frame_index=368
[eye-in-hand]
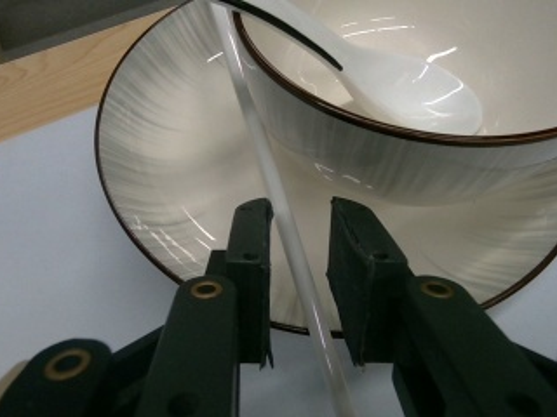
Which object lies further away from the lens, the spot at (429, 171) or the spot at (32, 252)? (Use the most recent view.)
The spot at (32, 252)
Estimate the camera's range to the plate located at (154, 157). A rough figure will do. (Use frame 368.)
15 cm
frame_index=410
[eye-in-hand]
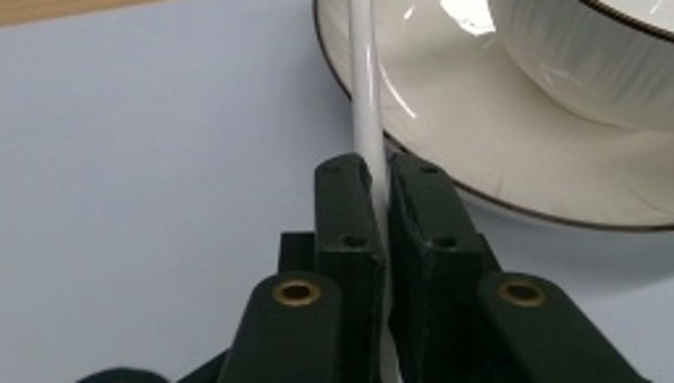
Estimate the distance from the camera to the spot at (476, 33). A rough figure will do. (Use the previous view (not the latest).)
14 cm
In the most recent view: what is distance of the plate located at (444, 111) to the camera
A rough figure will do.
21 cm
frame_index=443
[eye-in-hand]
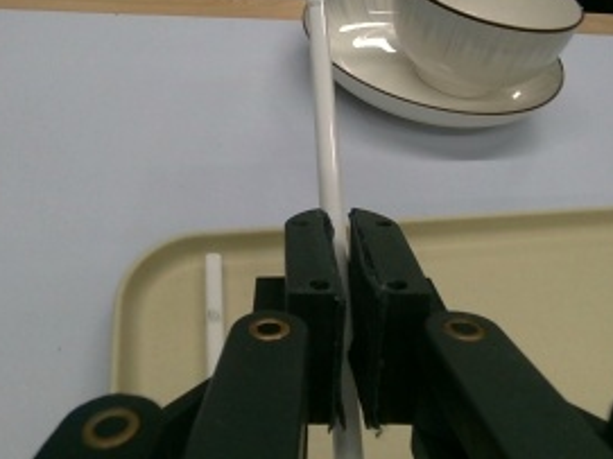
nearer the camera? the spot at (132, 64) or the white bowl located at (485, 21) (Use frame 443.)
The white bowl located at (485, 21)
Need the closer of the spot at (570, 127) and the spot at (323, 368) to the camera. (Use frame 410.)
The spot at (323, 368)
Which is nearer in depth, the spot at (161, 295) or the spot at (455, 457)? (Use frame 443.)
The spot at (455, 457)
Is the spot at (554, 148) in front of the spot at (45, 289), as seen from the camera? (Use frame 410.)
No
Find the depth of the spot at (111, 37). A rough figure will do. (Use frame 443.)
34 cm
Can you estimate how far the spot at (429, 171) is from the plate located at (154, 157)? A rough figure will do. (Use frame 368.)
10 cm
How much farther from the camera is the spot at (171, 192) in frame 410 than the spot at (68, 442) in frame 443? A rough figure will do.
14 cm
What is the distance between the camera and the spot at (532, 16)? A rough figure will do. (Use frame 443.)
33 cm
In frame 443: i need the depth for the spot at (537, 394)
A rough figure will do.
6 cm
